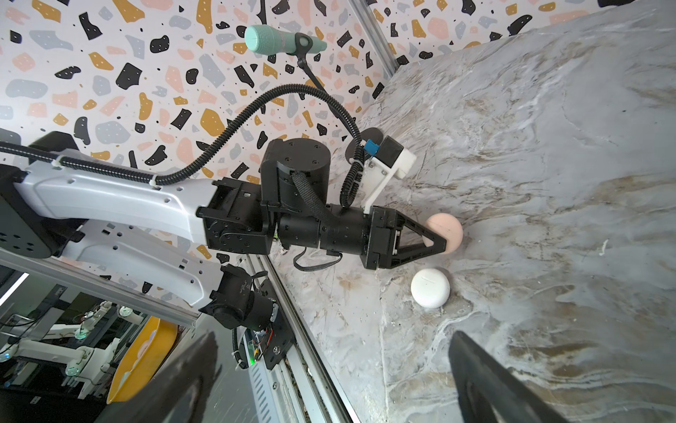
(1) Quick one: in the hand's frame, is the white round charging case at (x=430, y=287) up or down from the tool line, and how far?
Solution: Down: 13.6 cm.
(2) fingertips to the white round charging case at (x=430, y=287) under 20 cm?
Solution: No.
